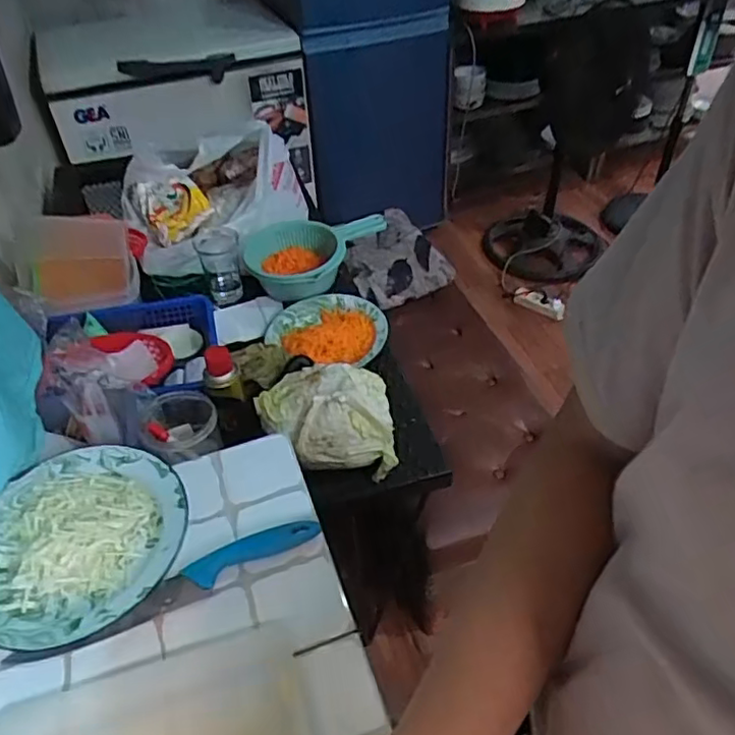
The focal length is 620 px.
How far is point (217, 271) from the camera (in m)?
1.11
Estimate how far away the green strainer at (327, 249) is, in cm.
115.1
